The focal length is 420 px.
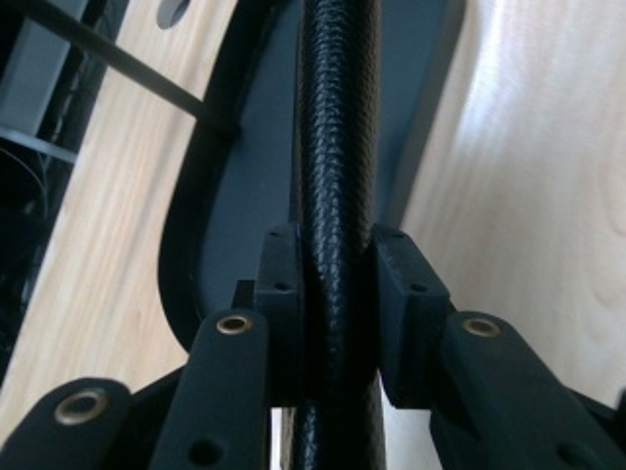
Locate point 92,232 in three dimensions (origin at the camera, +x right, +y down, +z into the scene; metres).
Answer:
(-0.208, -0.003, 0.388)

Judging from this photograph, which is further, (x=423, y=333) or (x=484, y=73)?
(x=484, y=73)

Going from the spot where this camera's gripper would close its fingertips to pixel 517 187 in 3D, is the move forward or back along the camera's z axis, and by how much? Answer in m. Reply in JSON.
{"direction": "forward", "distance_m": 0.091}

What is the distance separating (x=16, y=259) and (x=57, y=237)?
1.371 m

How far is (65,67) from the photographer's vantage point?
138.4 centimetres

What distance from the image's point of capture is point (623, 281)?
0.176 m

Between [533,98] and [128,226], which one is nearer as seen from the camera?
[533,98]

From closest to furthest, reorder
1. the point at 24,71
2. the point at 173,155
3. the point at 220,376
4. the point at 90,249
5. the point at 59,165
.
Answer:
the point at 220,376, the point at 173,155, the point at 90,249, the point at 24,71, the point at 59,165

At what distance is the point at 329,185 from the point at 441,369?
0.044 metres

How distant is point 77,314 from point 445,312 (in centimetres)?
38.5

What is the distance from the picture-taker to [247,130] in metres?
0.304

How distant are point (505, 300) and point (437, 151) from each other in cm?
8.3

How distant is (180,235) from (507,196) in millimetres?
205

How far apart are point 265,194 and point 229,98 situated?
0.262 ft

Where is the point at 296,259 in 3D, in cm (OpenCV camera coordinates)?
(-0.4, 0.5, 9.1)

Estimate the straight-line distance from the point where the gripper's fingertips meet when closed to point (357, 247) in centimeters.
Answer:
2.0

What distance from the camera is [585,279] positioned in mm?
183

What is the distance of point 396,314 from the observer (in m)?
0.081

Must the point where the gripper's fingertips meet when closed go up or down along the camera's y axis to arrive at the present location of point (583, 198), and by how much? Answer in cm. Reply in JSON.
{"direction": "up", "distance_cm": 2.2}

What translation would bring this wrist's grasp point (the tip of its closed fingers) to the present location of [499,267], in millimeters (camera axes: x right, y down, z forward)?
(82, 8, 88)

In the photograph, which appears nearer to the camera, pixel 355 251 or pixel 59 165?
pixel 355 251

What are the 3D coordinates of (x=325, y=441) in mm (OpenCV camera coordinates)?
(3, 43, 87)

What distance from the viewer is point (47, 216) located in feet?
4.814

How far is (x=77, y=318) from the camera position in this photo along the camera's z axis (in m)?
0.372

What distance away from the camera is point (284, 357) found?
7.9 centimetres

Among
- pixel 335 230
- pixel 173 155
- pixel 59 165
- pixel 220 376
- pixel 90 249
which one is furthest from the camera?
pixel 59 165

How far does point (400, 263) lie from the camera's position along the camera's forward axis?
8.8 centimetres
